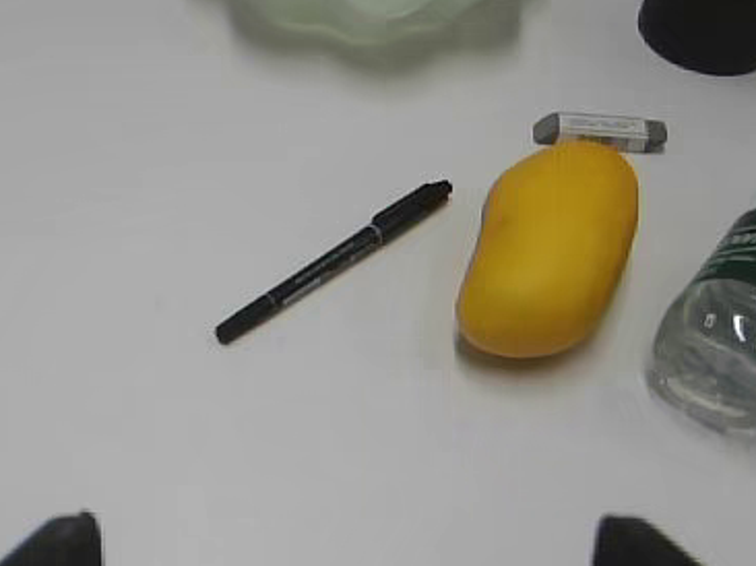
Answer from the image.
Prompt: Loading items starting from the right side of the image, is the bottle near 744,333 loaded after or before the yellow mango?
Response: before

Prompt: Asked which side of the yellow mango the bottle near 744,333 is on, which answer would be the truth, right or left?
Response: right

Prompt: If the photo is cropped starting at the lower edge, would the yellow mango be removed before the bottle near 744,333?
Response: no

